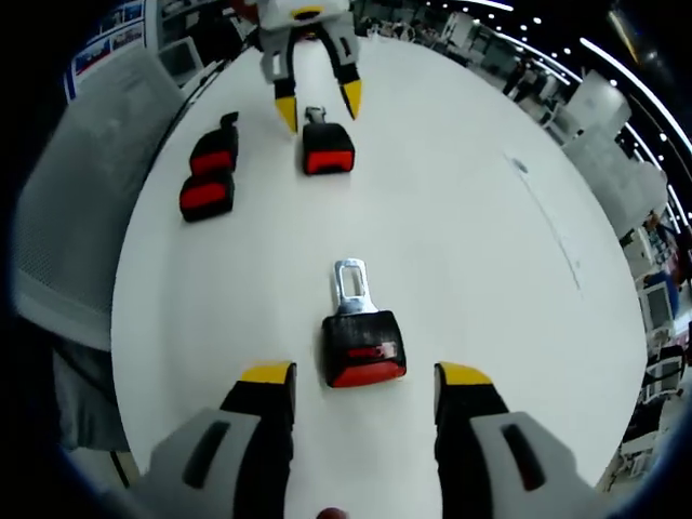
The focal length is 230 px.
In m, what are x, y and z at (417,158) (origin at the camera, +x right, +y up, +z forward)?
(0.079, 0.131, 0.254)

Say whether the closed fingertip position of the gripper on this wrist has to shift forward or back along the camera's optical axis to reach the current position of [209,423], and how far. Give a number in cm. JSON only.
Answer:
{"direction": "back", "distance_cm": 7.5}

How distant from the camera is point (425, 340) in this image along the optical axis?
160 millimetres

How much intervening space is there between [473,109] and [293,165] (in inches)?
19.29

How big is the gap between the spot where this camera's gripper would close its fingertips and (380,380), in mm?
15

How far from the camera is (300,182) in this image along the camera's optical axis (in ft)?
0.681

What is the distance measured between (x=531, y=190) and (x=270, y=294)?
1.361 feet

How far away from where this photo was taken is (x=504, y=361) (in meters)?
0.159

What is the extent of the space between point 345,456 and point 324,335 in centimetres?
9.0

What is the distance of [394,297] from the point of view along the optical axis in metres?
0.171

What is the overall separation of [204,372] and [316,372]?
0.082 meters

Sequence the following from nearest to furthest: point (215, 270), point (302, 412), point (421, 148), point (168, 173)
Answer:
point (302, 412) → point (215, 270) → point (168, 173) → point (421, 148)

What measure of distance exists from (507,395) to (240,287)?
9.58 inches

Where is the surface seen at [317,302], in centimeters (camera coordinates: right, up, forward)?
(-2.6, -2.7, 16.1)

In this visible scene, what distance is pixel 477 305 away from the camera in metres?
0.179

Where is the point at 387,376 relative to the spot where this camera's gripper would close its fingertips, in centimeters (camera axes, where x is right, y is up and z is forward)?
(1.7, -0.6, 0.1)

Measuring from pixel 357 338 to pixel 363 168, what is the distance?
0.177 metres

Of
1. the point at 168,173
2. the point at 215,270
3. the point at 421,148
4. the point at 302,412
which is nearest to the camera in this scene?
the point at 302,412

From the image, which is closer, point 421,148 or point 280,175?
point 280,175

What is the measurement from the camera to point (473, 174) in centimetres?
26.3

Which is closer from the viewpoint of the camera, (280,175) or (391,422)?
(391,422)

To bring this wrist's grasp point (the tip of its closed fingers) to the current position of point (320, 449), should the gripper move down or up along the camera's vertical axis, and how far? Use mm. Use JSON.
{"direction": "down", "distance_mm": 62}

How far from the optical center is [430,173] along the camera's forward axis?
245 mm

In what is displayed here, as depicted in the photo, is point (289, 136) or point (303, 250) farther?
point (289, 136)

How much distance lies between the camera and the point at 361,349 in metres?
0.125

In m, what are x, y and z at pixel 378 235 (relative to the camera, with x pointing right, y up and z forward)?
(0.022, 0.025, 0.194)

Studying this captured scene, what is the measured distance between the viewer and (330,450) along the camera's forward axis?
0.116 metres
